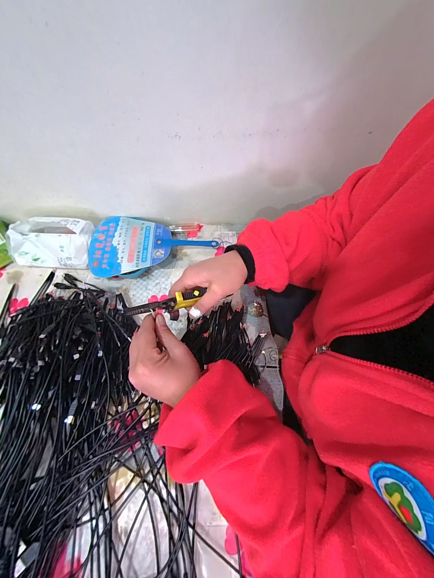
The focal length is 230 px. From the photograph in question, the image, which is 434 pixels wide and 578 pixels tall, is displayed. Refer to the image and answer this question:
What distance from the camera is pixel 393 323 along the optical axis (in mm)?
201

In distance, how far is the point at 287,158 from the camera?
1.281 feet

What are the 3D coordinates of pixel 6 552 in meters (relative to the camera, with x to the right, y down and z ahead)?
(-0.235, 0.295, 0.253)

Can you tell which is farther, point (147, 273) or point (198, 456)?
point (147, 273)

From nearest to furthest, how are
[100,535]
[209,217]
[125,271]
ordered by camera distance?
1. [100,535]
2. [125,271]
3. [209,217]

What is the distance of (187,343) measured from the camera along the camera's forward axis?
36.5 cm

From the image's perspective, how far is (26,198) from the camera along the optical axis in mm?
451

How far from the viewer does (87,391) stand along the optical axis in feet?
1.078

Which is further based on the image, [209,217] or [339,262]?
[209,217]

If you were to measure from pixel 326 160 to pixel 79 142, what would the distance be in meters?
0.410

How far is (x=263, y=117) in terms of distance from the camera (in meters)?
0.337

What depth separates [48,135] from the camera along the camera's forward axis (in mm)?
351

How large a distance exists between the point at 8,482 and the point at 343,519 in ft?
1.233

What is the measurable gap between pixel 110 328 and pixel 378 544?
381mm

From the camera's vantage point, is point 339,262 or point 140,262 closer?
point 339,262

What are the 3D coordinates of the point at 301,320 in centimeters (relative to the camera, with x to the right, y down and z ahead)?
(16.3, 6.0, 43.8)

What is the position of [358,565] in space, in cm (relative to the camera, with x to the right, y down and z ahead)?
(11.2, 21.8, 17.9)

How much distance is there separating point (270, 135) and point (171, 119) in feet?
0.507

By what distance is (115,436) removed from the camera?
31.5 cm

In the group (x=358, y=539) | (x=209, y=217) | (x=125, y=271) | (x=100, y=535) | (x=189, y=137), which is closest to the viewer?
(x=358, y=539)

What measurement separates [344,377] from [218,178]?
37.5 cm

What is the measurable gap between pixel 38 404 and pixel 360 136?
2.038ft

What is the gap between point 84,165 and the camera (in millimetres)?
393
